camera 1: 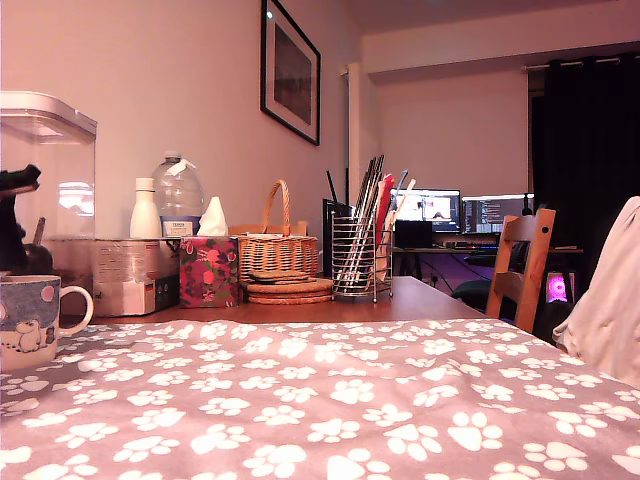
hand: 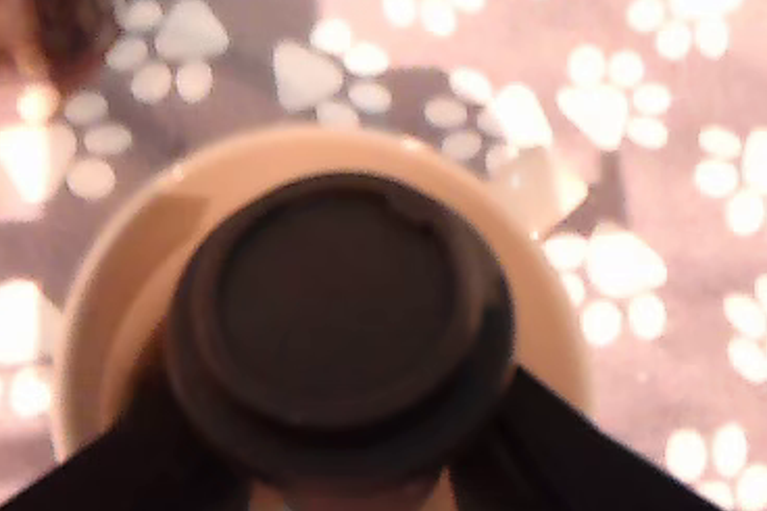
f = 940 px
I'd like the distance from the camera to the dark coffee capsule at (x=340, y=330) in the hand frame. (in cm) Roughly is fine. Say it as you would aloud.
Nine centimetres
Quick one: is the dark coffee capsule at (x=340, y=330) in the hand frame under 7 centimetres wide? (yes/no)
Yes
